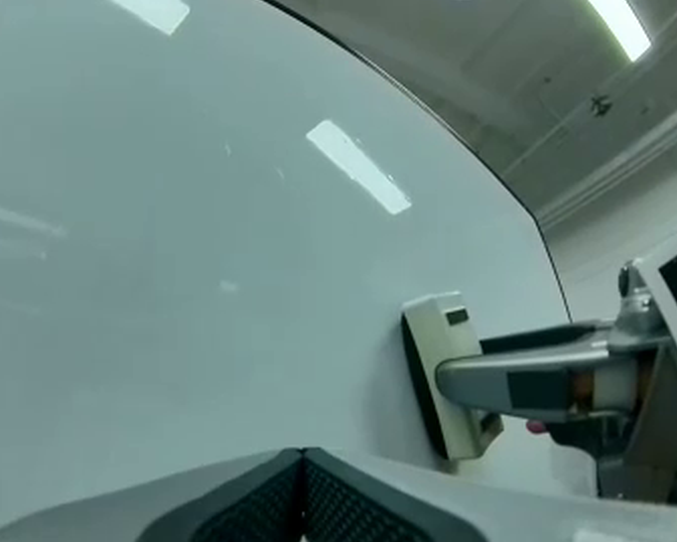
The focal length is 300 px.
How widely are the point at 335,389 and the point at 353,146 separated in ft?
0.721

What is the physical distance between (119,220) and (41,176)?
4.7cm

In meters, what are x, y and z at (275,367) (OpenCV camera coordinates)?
(-0.031, 0.049, 0.145)

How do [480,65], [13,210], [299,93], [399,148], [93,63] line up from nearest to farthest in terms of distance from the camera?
[13,210]
[93,63]
[299,93]
[399,148]
[480,65]

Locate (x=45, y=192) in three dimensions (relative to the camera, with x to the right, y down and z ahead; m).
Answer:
(-0.134, -0.040, 0.102)

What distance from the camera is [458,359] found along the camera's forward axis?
18.2 centimetres

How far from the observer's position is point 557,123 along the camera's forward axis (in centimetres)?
247.9

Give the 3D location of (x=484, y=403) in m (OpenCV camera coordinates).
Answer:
(0.087, 0.076, 0.163)

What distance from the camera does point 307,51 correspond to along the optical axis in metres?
0.319

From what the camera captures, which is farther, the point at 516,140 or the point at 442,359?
the point at 516,140

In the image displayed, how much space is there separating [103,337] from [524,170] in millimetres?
3656

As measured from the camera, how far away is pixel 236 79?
21.8 centimetres

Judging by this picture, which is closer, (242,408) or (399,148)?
(242,408)

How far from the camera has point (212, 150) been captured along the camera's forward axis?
0.573 feet

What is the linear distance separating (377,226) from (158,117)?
0.586 ft

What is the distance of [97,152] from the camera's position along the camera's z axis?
12.5 cm

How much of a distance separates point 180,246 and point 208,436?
91 mm

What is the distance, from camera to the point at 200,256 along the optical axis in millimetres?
143

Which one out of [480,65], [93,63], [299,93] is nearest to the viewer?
[93,63]

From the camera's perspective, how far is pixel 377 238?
0.244m

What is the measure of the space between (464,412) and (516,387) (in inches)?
1.98

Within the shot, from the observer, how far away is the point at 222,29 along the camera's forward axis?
0.239 metres

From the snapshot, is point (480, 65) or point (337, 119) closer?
point (337, 119)
